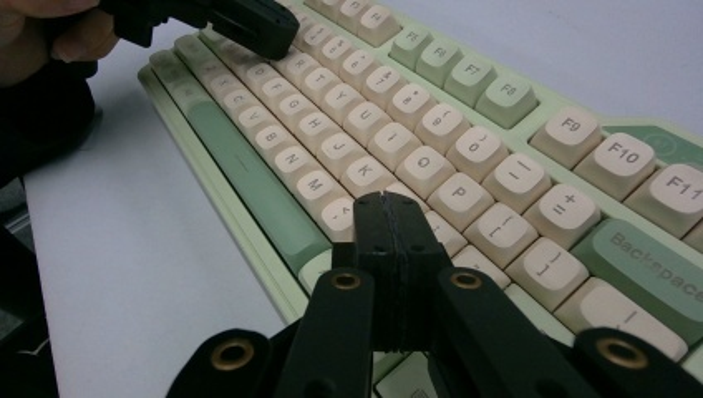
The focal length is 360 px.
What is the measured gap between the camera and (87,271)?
0.182 meters

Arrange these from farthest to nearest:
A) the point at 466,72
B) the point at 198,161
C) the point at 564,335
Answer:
the point at 198,161
the point at 466,72
the point at 564,335

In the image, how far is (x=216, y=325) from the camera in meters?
0.153

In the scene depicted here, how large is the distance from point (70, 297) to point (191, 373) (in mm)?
171

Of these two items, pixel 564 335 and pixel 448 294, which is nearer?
pixel 448 294

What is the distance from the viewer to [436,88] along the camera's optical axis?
0.165 meters

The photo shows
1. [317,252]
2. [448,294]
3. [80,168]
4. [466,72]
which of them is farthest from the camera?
[80,168]

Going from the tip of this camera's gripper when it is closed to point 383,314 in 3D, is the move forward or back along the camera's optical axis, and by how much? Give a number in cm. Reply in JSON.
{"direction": "back", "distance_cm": 3.8}

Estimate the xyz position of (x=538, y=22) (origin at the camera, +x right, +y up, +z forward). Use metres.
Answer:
(0.116, 0.109, 0.222)

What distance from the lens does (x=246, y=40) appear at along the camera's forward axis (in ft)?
0.601

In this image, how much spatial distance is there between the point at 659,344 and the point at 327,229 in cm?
10.3

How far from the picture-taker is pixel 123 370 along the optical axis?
0.492 ft

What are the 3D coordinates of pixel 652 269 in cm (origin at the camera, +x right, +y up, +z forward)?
(8.6, -2.0, 10.2)

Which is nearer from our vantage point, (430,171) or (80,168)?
(430,171)

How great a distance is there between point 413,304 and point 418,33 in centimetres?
14.4

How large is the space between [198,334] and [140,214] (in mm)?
83

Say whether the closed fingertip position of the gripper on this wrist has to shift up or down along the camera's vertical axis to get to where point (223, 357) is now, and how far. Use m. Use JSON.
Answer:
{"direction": "down", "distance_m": 0.017}

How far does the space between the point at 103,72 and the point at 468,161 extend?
0.301 m

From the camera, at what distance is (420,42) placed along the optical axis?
17.1 centimetres

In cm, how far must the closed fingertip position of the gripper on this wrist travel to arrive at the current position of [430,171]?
3.8

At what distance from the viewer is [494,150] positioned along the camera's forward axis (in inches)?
5.26

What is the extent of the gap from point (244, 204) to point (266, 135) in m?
0.035

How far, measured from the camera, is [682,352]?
3.71 inches

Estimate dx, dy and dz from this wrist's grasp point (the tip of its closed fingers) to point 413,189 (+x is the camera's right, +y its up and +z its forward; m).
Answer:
(0.016, 0.010, 0.030)

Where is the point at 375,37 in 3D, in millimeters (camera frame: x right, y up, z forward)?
(13, 85, 190)

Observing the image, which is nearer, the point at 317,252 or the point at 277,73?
the point at 317,252

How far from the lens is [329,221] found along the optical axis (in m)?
0.137
